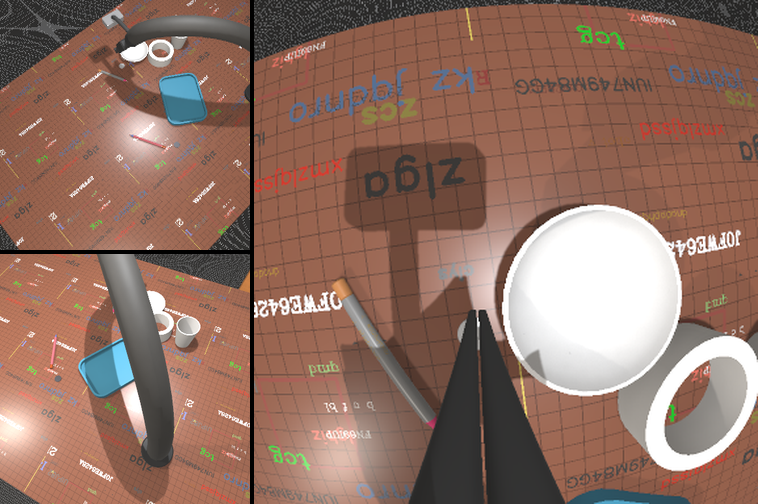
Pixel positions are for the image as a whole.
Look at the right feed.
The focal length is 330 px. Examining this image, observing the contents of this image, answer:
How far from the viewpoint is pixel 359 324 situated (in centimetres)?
19.9

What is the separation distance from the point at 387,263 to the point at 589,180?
0.15 m

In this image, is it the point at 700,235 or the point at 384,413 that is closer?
the point at 384,413

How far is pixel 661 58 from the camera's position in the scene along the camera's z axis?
0.23 metres

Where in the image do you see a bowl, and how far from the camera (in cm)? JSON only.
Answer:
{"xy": [592, 299], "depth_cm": 21.9}

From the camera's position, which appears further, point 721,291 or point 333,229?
point 721,291

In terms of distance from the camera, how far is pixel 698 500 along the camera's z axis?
0.776 feet

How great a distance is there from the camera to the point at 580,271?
0.22 meters

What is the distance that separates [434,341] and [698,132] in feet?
0.86

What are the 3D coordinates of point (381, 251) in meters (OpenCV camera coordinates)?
(-0.082, 0.000, 0.210)

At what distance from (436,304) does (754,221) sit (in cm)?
27.4

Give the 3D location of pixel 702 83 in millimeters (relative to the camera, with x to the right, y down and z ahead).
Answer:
(175, -148, 233)

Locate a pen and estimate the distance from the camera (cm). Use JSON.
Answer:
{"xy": [383, 352], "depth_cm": 20.1}

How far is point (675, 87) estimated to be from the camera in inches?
9.06

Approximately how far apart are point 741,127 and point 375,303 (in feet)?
1.11

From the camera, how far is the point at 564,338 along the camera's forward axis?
217 millimetres

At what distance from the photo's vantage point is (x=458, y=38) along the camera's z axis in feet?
0.70

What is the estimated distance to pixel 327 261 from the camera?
20.7cm
